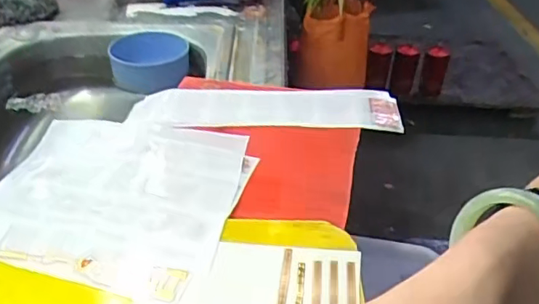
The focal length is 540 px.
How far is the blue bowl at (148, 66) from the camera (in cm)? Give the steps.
Opposite edges: (110, 63), (188, 63)
Physical size ≈ 11.4 cm
Apparent size = 188 − 110 = 78 px
Distance from the camera = focal length × physical size ÷ apparent size = 540 × 11.4 ÷ 78 = 78.9 cm
